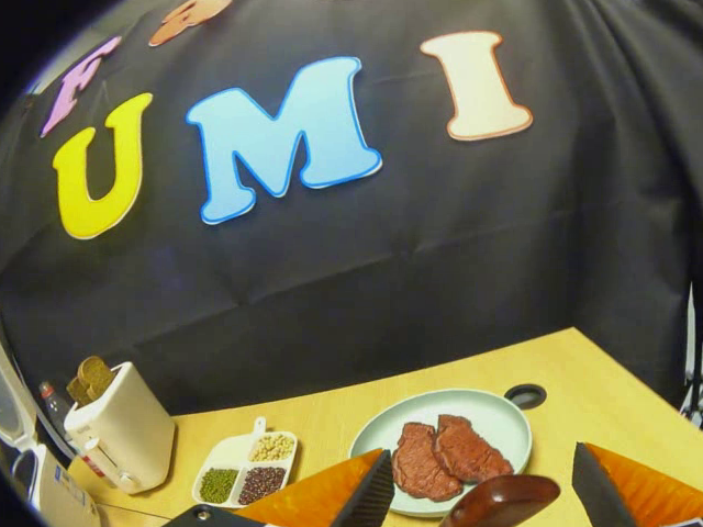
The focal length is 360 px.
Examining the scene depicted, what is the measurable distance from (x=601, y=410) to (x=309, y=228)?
1.812 feet

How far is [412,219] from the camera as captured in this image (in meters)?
0.614

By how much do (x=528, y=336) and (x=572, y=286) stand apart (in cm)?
14.0

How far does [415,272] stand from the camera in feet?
2.029

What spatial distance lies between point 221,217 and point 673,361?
3.249 feet

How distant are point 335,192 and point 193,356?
462mm

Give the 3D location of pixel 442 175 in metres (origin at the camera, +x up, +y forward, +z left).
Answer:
(0.180, 0.599, -0.150)

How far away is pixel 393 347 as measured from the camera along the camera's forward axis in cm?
63.9

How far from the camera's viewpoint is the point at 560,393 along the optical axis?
1.126 feet

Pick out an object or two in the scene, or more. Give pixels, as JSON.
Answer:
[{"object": "wooden spoon", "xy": [478, 519]}]

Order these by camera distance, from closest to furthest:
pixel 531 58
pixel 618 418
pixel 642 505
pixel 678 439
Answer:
1. pixel 642 505
2. pixel 678 439
3. pixel 618 418
4. pixel 531 58

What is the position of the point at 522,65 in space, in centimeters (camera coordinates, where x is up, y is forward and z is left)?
(47.1, 55.4, -28.6)

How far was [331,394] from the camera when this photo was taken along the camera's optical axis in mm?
533

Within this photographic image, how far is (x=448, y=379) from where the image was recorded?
0.470m

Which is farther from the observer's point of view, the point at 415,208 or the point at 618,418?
the point at 415,208

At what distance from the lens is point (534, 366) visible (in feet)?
1.392

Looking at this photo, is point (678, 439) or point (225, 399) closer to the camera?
point (678, 439)

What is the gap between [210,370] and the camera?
26.61 inches
